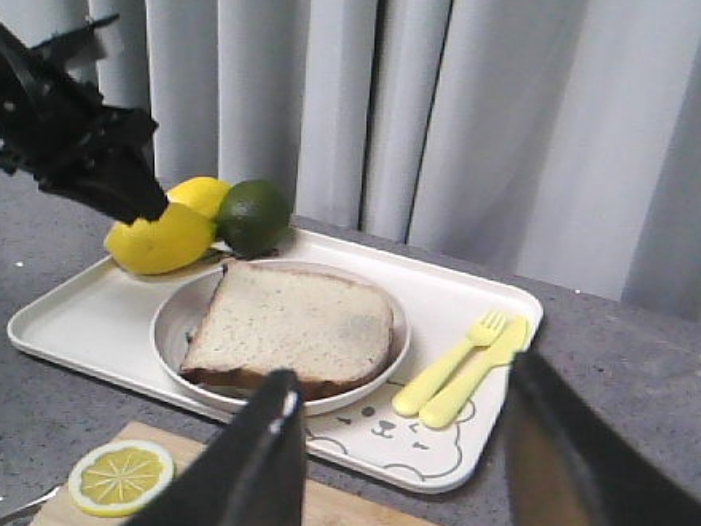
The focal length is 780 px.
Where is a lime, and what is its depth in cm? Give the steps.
Location: (254, 214)
Edge pixels: (224, 243), (281, 191)
Size in pixels = sqrt((281 - 224)**2 + (243 - 191)**2) = 77 px
Real size ~ 7.1 cm
Depth = focal length * real size / size in pixels = 780 * 7.1 / 77 = 71.9 cm
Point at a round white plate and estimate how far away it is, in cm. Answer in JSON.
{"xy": [180, 314], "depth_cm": 61.8}
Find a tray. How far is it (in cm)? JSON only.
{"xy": [88, 325], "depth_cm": 62.3}
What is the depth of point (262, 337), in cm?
55.6
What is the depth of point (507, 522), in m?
0.48
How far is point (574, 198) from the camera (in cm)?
76.7
